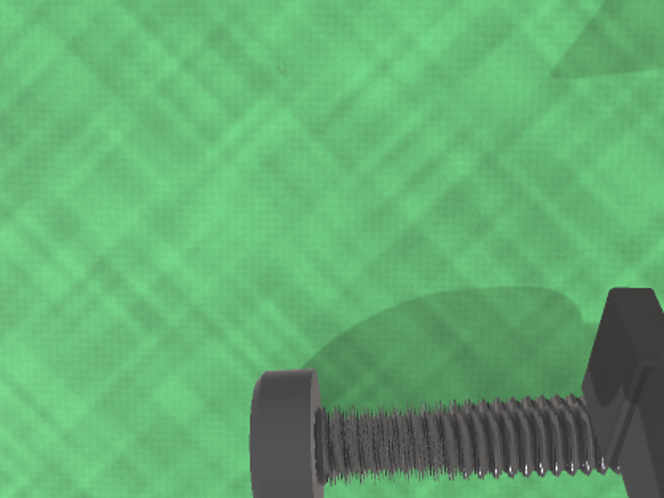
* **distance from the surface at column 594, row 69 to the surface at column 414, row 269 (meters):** 0.055
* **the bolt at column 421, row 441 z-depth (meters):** 0.159
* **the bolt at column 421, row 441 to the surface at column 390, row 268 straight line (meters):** 0.037
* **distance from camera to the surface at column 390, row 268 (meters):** 0.175
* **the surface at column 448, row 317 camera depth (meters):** 0.176
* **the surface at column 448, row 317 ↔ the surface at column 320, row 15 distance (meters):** 0.068
